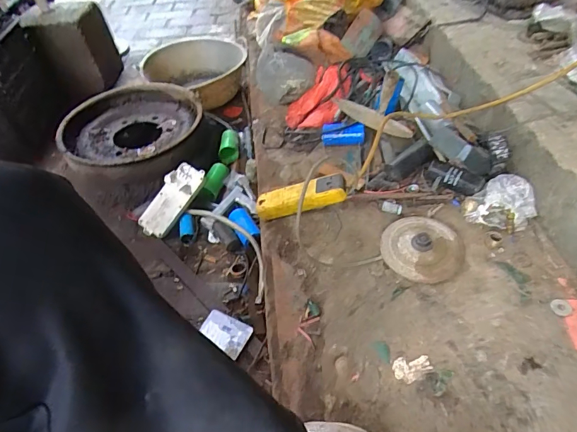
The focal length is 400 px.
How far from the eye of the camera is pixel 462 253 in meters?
0.72

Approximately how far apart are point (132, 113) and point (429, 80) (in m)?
0.94

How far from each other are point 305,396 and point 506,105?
2.286 ft

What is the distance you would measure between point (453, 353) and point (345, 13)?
90.0 cm

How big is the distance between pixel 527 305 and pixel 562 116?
0.36m

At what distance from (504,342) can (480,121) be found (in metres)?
0.52

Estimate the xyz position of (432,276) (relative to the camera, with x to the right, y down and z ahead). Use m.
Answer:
(0.250, 0.106, 0.688)

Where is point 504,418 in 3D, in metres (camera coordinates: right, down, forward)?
(0.294, 0.275, 0.532)

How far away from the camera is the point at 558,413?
528 mm

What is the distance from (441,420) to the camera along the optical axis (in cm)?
54.2

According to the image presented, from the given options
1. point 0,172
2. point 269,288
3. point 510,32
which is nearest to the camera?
point 0,172

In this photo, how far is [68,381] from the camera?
0.21 m

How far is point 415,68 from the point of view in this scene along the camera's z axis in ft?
3.27

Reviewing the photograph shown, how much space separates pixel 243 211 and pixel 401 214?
1.362 ft

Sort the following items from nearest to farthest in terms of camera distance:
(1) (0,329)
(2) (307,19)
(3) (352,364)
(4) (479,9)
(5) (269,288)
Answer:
(1) (0,329) < (3) (352,364) < (5) (269,288) < (4) (479,9) < (2) (307,19)

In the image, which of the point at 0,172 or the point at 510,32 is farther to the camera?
the point at 510,32

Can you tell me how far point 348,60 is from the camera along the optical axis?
1.08 meters

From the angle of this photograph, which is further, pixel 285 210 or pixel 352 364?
pixel 285 210

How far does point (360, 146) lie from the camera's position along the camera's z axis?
0.96 m

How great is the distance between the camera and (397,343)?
62.6 centimetres

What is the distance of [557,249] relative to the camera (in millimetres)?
702

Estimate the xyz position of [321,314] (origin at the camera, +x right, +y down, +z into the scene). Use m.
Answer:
(0.057, 0.169, 0.687)

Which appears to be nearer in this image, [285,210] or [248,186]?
[285,210]
